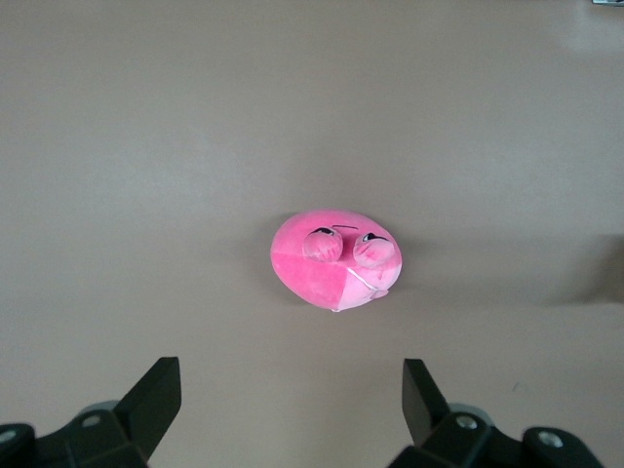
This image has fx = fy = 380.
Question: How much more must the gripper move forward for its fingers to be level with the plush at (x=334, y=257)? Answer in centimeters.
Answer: 28.3 centimeters

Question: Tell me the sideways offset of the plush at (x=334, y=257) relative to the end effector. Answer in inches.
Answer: Right by 1.3 inches

